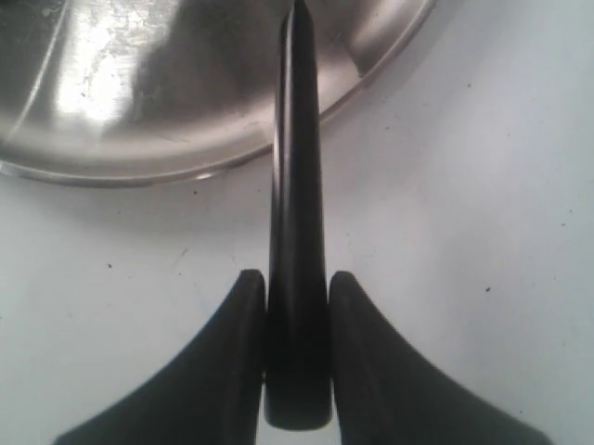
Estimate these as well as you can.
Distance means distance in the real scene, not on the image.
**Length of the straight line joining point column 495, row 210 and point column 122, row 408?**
About 6.1 inches.

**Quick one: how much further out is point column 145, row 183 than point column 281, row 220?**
About 2.1 inches.

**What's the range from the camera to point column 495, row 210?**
About 7.1 inches.

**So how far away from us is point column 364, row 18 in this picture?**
About 7.1 inches.

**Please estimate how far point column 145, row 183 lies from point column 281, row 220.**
About 3.0 inches.

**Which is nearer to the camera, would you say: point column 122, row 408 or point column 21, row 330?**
Point column 122, row 408.

